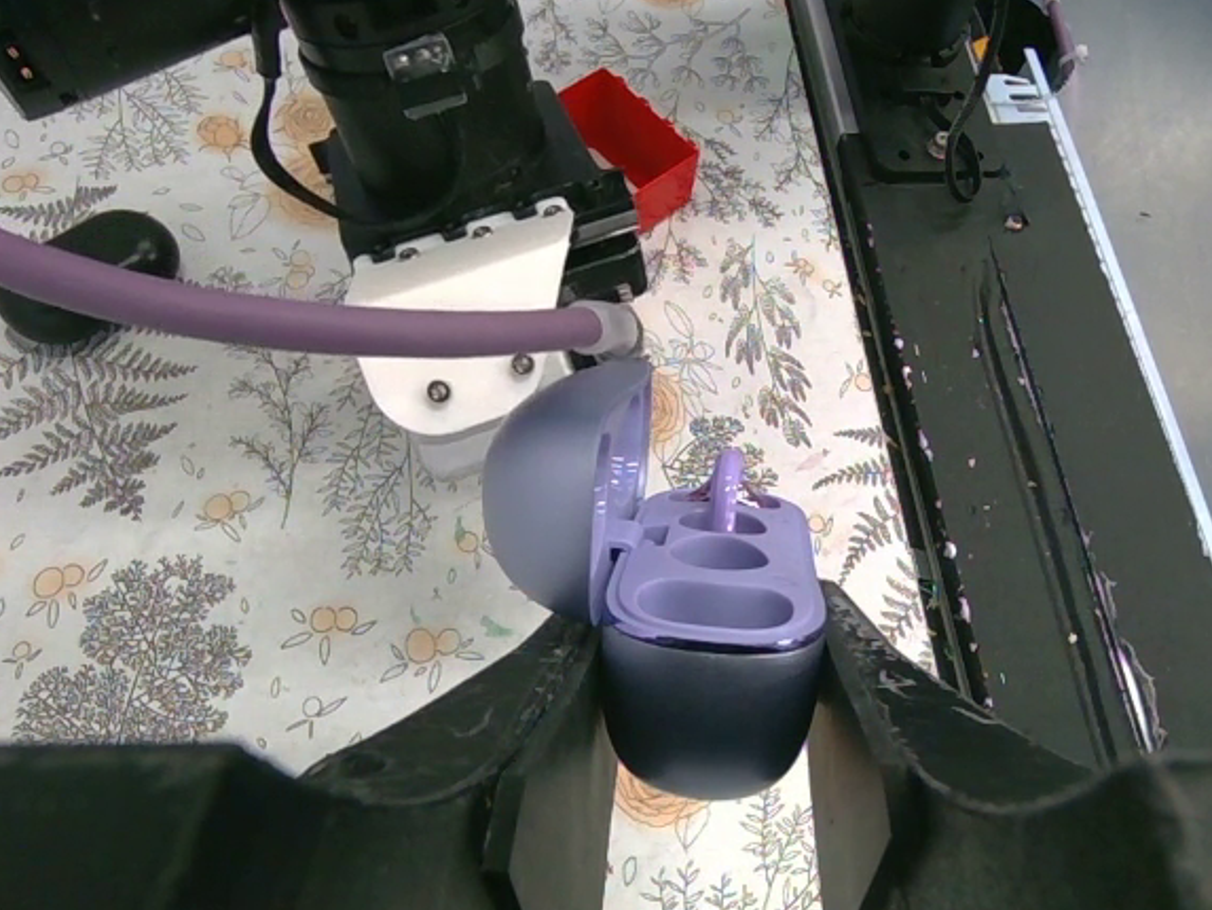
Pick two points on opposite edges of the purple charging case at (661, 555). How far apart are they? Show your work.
Physical size ≈ 5.5 cm
Endpoints: (555, 384), (790, 762)
Size in pixels = √((790 - 555)² + (762 - 384)²) = 445 px
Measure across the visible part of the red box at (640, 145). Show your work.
Physical size ≈ 7.3 cm
Endpoints: (595, 73), (680, 207)
Size in pixels = √((680 - 595)² + (207 - 73)²) = 159 px
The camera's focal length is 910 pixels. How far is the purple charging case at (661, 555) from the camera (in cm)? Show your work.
Depth = focal length × physical size / size in pixels = 910 × 5.5 / 445 = 11.2 cm
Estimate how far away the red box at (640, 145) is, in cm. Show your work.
Depth = focal length × physical size / size in pixels = 910 × 7.3 / 159 = 41.8 cm
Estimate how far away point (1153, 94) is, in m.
0.513
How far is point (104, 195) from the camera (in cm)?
38.5
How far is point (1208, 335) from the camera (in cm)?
44.9
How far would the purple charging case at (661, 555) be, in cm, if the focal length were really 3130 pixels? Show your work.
Depth = focal length × physical size / size in pixels = 3130 × 5.5 / 445 = 38.7 cm
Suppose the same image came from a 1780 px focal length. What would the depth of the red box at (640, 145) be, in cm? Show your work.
Depth = focal length × physical size / size in pixels = 1780 × 7.3 / 159 = 81.7 cm
